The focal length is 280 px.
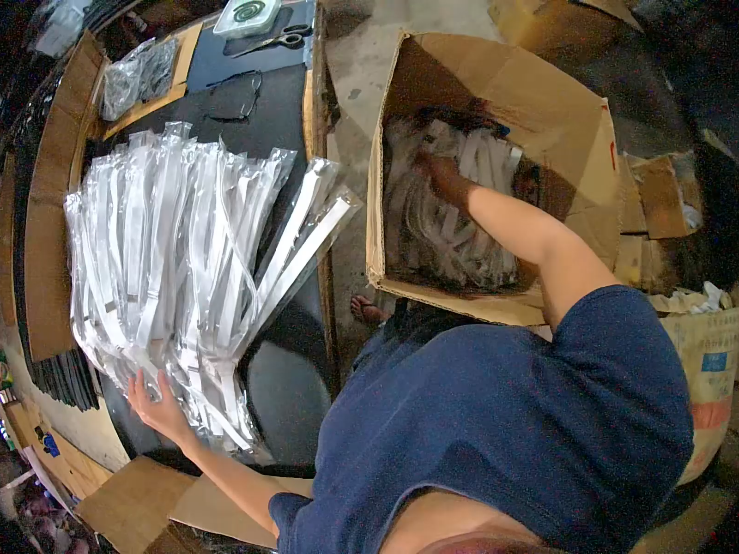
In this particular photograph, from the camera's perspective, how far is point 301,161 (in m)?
0.499

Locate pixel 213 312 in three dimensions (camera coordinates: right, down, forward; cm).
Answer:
(-29.6, 6.9, 47.9)

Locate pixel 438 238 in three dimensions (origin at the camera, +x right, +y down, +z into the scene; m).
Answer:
(0.149, -0.084, 0.597)

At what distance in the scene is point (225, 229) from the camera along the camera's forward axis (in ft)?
1.542

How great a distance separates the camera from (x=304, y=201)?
496mm

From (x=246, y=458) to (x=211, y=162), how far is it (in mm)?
679

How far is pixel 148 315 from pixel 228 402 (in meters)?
0.254

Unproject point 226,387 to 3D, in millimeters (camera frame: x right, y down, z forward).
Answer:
(-301, 236, 511)

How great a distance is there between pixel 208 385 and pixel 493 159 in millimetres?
794

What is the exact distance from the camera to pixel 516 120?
54.7 cm

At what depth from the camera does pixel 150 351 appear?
42.0cm

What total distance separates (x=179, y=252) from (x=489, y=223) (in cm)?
54.2

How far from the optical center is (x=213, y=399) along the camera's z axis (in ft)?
1.691

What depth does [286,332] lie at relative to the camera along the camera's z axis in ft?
1.739

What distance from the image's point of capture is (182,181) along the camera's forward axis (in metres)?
0.432

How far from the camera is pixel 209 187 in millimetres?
452

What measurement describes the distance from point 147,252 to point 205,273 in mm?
127

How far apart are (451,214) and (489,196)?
0.767ft
